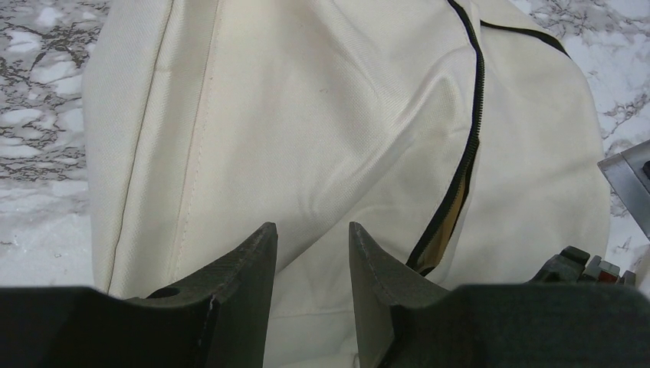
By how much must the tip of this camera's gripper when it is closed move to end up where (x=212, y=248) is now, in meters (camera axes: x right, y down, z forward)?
(-0.052, 0.012, 0.020)

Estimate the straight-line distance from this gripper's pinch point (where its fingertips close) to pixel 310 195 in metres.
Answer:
0.024

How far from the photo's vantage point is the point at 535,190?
27.6cm

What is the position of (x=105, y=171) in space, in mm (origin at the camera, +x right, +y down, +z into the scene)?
(-98, -7, 144)

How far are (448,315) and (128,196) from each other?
0.147 meters

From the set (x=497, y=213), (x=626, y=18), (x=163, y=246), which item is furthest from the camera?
(x=626, y=18)

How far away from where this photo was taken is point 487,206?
0.258m

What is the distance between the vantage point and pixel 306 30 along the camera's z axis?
0.187 meters

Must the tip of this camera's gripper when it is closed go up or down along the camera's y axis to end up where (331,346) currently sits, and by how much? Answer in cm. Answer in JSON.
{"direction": "down", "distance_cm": 8.6}

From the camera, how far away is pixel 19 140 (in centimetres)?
21.3

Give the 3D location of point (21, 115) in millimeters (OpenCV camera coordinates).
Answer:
(-201, -48, 215)

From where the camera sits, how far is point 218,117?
182mm

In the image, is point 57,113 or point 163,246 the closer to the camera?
point 163,246

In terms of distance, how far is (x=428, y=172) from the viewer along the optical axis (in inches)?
7.70

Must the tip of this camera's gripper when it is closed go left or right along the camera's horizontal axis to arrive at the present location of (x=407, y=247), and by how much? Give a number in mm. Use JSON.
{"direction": "right", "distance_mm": 56}

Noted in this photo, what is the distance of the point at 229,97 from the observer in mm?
186

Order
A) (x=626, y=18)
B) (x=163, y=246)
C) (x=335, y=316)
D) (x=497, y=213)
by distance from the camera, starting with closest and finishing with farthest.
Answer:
(x=163, y=246) < (x=335, y=316) < (x=497, y=213) < (x=626, y=18)

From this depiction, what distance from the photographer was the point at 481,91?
19.7 centimetres

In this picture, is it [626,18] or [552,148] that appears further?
[626,18]

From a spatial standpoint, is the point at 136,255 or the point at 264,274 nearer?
the point at 264,274

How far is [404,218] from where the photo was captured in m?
0.205

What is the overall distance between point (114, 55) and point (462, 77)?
179mm

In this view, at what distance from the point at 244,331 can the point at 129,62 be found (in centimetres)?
13.1

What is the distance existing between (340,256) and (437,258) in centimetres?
6.0

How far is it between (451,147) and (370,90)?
0.060 m

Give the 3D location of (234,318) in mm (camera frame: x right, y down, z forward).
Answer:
(-22, 30, 77)

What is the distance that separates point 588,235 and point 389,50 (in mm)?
242
